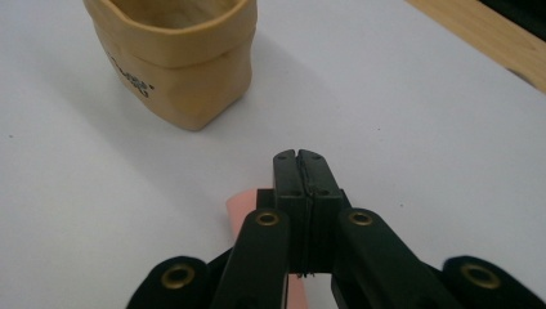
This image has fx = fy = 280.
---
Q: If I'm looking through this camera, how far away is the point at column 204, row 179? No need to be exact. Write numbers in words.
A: one hundred sixty millimetres
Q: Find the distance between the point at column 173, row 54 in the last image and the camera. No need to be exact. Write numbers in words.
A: one hundred ten millimetres
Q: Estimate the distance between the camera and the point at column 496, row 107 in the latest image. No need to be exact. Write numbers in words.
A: two hundred nine millimetres
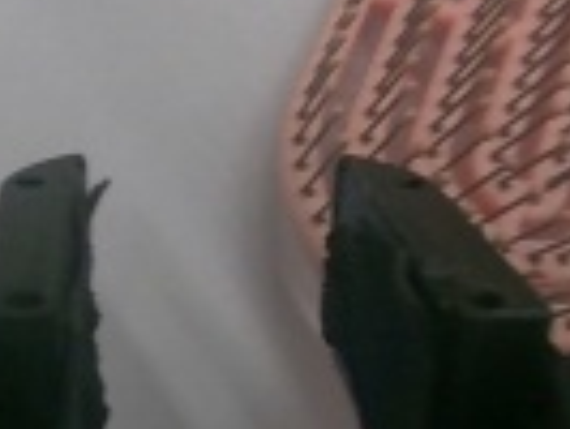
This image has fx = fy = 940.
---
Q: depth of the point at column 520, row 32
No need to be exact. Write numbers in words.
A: one hundred sixty-six millimetres
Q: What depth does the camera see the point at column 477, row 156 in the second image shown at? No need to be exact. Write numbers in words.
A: one hundred fifty-nine millimetres
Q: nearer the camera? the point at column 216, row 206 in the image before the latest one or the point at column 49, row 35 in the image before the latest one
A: the point at column 216, row 206 in the image before the latest one
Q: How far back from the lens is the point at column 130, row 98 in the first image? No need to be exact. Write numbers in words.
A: one hundred seventy-four millimetres
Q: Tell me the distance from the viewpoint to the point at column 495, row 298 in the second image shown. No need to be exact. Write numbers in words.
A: seventy-nine millimetres
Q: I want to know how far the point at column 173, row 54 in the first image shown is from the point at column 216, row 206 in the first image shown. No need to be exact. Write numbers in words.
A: eighty-two millimetres
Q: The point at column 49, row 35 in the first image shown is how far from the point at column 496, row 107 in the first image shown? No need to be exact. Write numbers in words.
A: three hundred twenty-one millimetres
